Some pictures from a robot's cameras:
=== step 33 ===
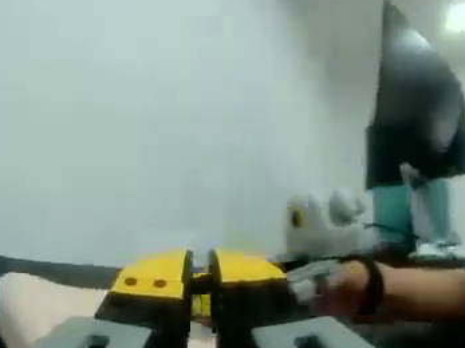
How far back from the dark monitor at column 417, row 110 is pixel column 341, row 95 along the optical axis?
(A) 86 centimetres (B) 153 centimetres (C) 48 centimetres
(B) 153 centimetres
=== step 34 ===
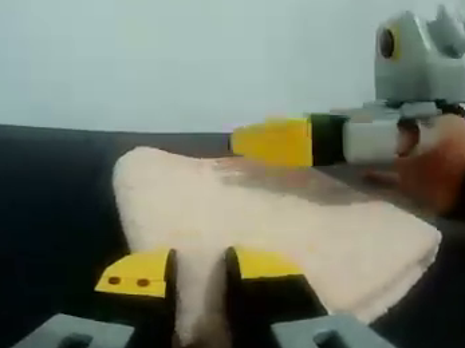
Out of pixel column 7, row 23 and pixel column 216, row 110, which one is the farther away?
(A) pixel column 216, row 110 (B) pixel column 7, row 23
(A) pixel column 216, row 110
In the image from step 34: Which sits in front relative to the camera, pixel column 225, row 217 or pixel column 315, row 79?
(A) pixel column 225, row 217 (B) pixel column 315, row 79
(A) pixel column 225, row 217
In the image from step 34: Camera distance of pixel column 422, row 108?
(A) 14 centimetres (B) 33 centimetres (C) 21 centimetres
(A) 14 centimetres
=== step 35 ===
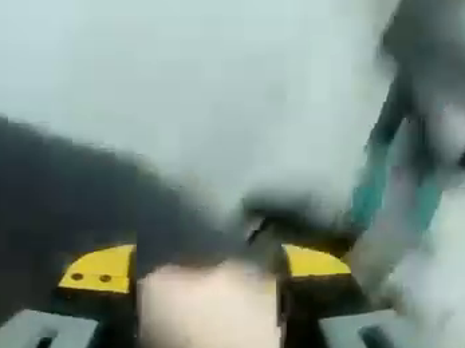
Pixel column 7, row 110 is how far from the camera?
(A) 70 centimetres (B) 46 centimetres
(B) 46 centimetres
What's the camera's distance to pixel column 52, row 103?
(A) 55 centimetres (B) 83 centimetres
(A) 55 centimetres
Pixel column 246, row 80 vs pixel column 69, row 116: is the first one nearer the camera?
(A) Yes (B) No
(B) No
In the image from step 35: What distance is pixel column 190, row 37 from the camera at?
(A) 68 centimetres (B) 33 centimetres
(A) 68 centimetres
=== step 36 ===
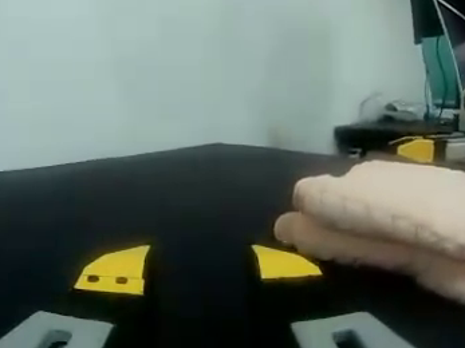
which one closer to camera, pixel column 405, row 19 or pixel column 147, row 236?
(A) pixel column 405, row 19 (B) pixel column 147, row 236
(B) pixel column 147, row 236
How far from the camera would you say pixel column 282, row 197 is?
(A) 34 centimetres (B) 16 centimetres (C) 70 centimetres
(A) 34 centimetres
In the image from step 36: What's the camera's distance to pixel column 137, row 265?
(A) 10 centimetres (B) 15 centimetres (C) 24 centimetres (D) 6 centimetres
(A) 10 centimetres
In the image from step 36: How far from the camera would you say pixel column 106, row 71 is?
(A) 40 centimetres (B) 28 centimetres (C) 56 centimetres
(C) 56 centimetres
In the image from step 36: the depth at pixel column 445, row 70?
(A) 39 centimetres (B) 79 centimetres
(B) 79 centimetres
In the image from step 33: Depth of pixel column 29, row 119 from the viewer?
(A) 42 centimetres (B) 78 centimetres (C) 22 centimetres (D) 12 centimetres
(A) 42 centimetres
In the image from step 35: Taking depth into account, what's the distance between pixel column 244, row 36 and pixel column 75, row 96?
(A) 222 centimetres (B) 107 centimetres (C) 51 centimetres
(C) 51 centimetres
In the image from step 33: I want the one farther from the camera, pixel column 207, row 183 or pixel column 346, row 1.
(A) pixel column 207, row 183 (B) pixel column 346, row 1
(B) pixel column 346, row 1
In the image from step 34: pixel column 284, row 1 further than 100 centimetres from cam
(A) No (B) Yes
(A) No
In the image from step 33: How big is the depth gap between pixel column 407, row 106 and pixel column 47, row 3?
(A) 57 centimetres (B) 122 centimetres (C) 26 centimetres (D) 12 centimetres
(C) 26 centimetres
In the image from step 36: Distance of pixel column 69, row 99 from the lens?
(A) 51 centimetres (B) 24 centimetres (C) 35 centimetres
(A) 51 centimetres
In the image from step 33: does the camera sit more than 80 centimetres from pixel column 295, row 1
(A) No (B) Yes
(B) Yes
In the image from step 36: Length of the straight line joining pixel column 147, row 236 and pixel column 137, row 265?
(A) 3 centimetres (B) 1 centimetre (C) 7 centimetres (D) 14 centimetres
(D) 14 centimetres
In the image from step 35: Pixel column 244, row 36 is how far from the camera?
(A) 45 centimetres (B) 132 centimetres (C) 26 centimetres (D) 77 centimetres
(D) 77 centimetres
